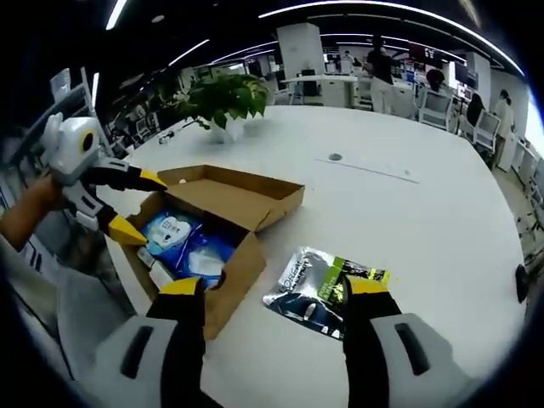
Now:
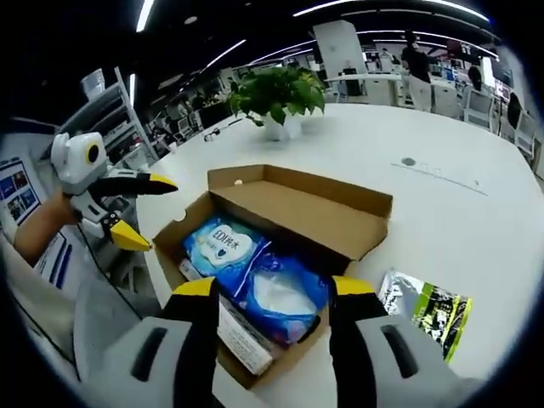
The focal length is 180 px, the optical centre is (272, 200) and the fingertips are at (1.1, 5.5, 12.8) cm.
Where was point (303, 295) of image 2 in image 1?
[221, 262]
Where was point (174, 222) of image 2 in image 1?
[132, 216]
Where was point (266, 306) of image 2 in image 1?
[196, 271]
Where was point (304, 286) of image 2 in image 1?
[222, 255]
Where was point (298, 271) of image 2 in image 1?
[219, 245]
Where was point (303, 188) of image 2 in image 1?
[234, 183]
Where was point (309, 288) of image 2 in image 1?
[225, 257]
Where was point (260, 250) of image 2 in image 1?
[193, 231]
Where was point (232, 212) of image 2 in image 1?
[177, 206]
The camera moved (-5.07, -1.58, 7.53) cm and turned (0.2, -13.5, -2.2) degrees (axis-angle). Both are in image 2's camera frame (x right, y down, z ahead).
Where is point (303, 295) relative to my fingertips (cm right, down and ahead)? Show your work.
Same point in image 1: (221, 262)
Lens distortion: too large to triangulate
Depth by eye ~ 17.2 cm
Right of the camera ~ 3.3 cm
Down from the camera ~ 10.2 cm
Offset = (right, down, depth) - fingertips = (3.3, 10.2, 17.2) - (1.1, 5.5, 12.8) = (2.2, 4.7, 4.4) cm
Between the fingers? no
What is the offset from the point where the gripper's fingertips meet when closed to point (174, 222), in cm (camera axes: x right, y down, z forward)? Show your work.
Same point in image 1: (132, 216)
Lens distortion: too large to triangulate
Depth by eye ~ 29.6 cm
Right of the camera ~ -18.2 cm
Down from the camera ~ 4.0 cm
Offset = (right, down, depth) - fingertips = (-18.2, 4.0, 29.6) - (1.1, 5.5, 12.8) = (-19.3, -1.5, 16.8) cm
Between the fingers? no
